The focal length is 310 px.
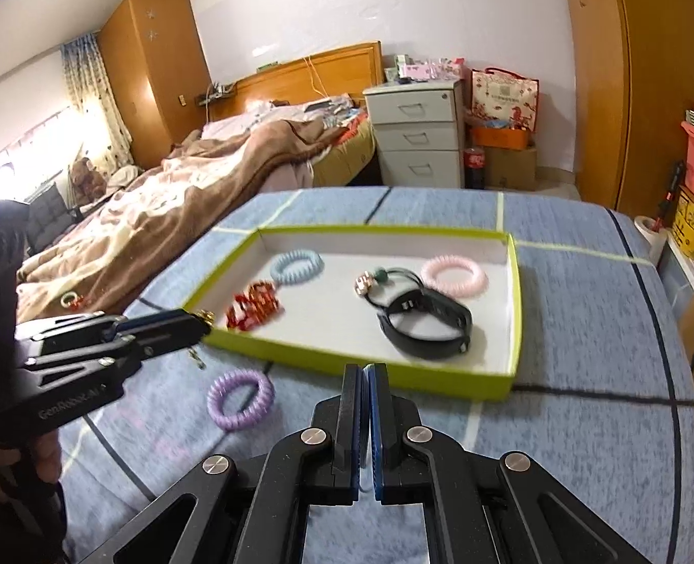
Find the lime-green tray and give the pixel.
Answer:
(510,309)

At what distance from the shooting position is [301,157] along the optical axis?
1.012 m

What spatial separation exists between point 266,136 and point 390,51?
3.472 ft

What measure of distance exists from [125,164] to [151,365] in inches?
109.08

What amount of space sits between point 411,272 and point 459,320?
72 millimetres

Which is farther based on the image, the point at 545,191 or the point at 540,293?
the point at 545,191

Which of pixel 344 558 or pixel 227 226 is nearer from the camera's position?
pixel 344 558

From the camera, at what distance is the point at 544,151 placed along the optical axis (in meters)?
1.366

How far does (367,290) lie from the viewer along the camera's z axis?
26.8 cm

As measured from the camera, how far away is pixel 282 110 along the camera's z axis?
5.223 feet

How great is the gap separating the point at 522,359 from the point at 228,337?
21.9cm

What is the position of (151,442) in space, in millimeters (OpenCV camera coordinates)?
(-159, 126, 191)

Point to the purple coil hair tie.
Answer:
[239, 399]

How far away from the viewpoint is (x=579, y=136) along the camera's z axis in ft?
3.704

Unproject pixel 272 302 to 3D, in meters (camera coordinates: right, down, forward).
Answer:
(-0.067, 0.018, 0.278)

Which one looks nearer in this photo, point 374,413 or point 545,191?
point 374,413

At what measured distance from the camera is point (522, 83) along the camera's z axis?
3.591 feet

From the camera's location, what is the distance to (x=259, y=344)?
0.218 meters

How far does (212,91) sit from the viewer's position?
1896 millimetres
